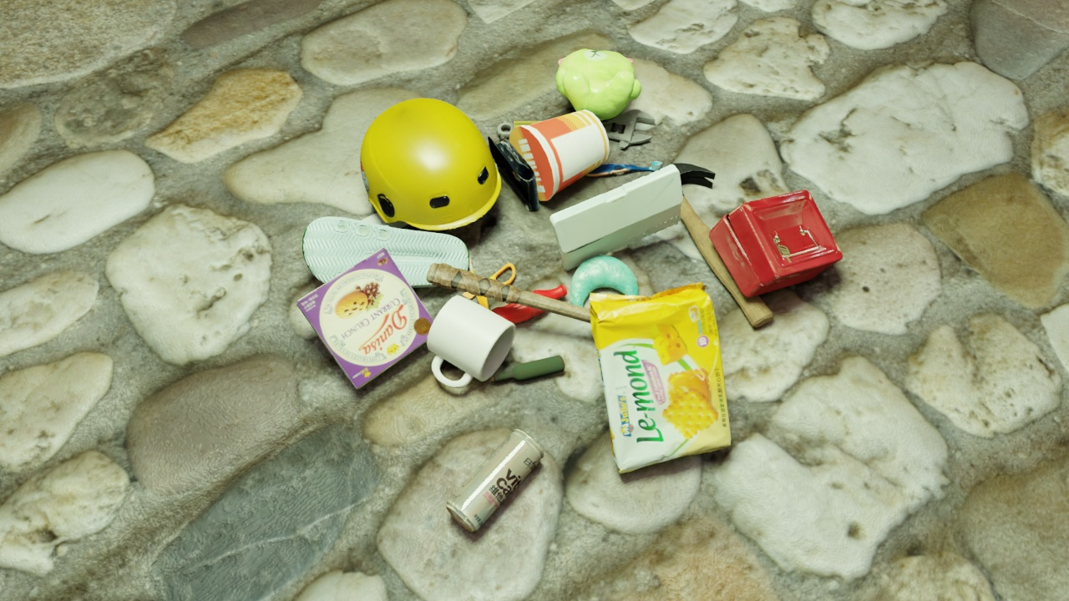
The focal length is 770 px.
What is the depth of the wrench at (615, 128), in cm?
131.8
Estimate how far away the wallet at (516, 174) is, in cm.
122.6
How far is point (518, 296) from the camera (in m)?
1.05
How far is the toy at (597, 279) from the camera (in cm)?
115.8
